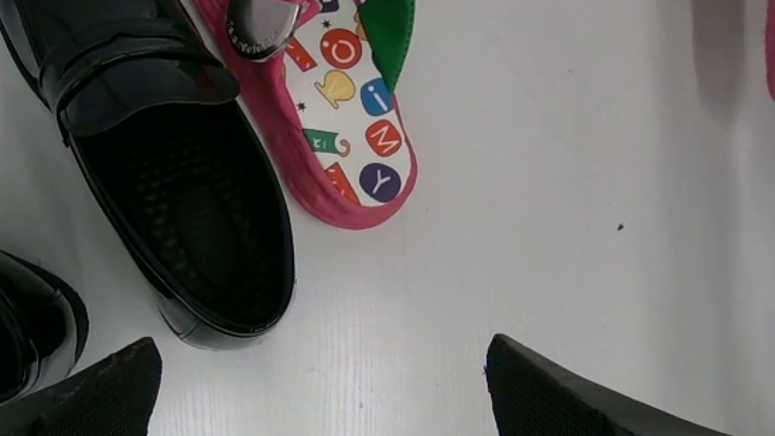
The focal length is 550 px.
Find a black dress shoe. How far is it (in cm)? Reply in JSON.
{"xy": [103, 41], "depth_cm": 25.5}
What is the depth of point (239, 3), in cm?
29.7
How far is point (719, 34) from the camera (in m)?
0.498
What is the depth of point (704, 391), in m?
0.474
